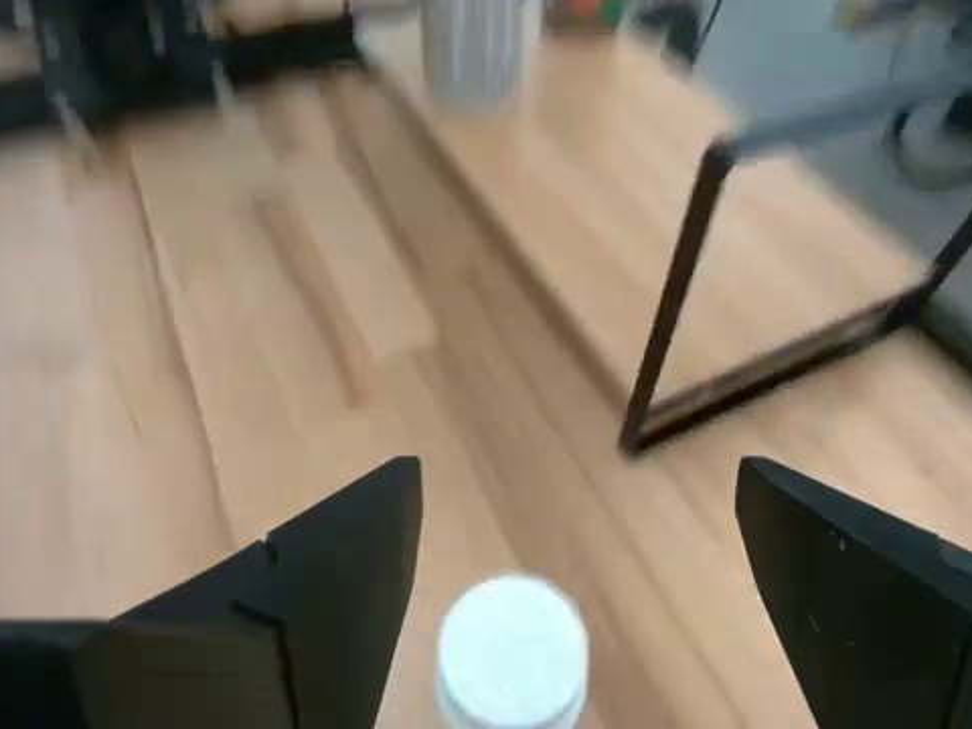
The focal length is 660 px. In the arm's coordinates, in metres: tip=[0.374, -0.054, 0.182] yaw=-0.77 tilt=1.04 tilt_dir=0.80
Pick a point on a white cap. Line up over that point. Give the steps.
White cap: pixel (515, 638)
Spot straight below the gripper: (558, 653)
Error right in the picture ≈ -0.012 m
Error up in the picture ≈ 0.004 m
Picture right, in the arm's axes = (cos(yaw), sin(yaw)) = (cos(-0.77), sin(-0.77)) = (0.718, -0.696)
Picture up, in the arm's axes = (-sin(yaw), cos(yaw)) = (0.696, 0.718)
Move = error right × picture right + error up × picture up = -0.012 × (0.718, -0.696) + 0.004 × (0.696, 0.718) = (-0.006, 0.011) m
Goal = tip + move = (0.374, -0.054) + (-0.006, 0.011) = (0.368, -0.043) m
Distance to move = √((-0.006)² + 0.011²) = 0.013 m
Lined up before the move (within 0.02 m)? 0.013 < 0.02, so yes
